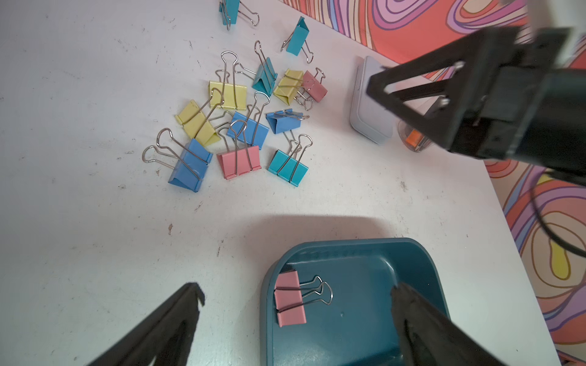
> Subtracting the camera distance of the pink binder clip at pixel [290, 303] from that of the yellow clip at pixel [285, 90], is the result negative or positive?
positive
> If you rotated the image a half turn, which side of the blue clip at pixel [182, 178] would the yellow clip at pixel [285, 90] be on, left or right?
left
> If you widened the canvas to add room next to the blue clip at pixel [182, 178] on the side away from the yellow clip at pixel [285, 90], which edge would you extend, right or left?
left
> Which of the pink binder clip at pixel [290, 303] or the yellow clip at pixel [285, 90] would a wiper moving downward from the image's top border reach sooner?
the yellow clip
